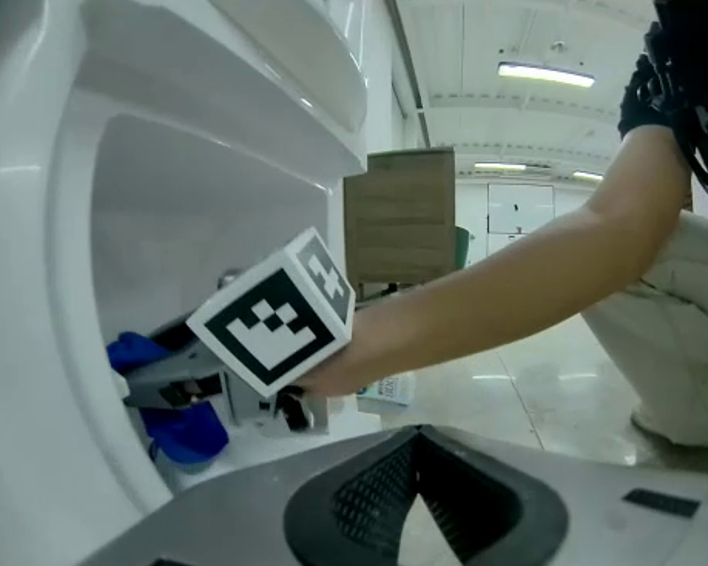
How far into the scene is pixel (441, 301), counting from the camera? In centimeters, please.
roughly 14.6 centimeters
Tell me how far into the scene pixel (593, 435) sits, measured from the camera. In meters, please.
roughly 0.194 meters
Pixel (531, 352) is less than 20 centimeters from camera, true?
no
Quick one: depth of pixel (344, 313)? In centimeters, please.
roughly 14.8 centimeters
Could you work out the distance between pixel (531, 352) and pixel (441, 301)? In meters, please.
roughly 0.631 meters
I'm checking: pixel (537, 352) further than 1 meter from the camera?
no
